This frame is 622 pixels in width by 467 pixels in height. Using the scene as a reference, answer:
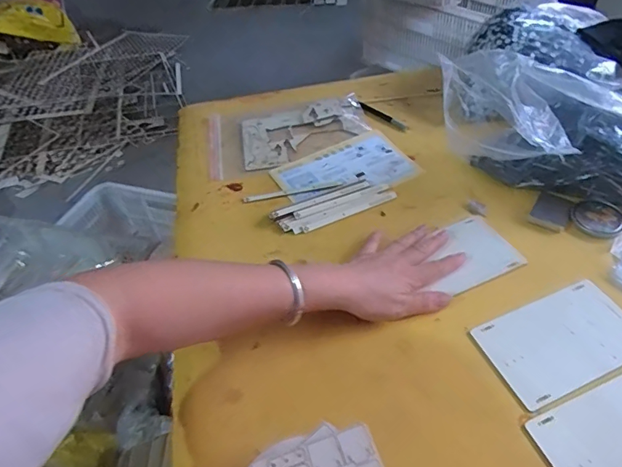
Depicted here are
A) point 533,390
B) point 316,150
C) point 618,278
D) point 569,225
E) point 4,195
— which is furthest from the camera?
point 4,195

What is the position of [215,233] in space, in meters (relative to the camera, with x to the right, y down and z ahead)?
(-0.132, 0.000, 0.647)

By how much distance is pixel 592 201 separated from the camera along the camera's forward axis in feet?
1.986

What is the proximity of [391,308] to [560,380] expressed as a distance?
181 millimetres

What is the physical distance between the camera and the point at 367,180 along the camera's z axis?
0.688m

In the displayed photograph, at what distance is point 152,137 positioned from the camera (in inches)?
96.78

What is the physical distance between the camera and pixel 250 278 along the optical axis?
426 mm

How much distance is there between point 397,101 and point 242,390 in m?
0.636

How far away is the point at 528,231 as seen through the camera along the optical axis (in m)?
0.597

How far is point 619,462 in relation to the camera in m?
0.393

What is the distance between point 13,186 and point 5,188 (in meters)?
0.032

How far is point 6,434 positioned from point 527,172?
2.100ft

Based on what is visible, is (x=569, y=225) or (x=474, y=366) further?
(x=569, y=225)

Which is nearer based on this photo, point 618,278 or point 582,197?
point 618,278

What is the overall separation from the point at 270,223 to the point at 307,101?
323 millimetres

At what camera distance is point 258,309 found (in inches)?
17.30

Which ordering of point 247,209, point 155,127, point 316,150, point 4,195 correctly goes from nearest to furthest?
1. point 247,209
2. point 316,150
3. point 4,195
4. point 155,127

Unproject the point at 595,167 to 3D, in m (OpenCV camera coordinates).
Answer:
(0.385, -0.089, 0.593)

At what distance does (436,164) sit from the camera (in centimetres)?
71.7

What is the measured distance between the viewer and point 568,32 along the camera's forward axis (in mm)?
809

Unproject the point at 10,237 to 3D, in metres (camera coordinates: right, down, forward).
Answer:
(-0.725, 0.008, 1.149)

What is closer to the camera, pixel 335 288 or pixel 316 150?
pixel 335 288

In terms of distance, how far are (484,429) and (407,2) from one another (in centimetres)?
158.9
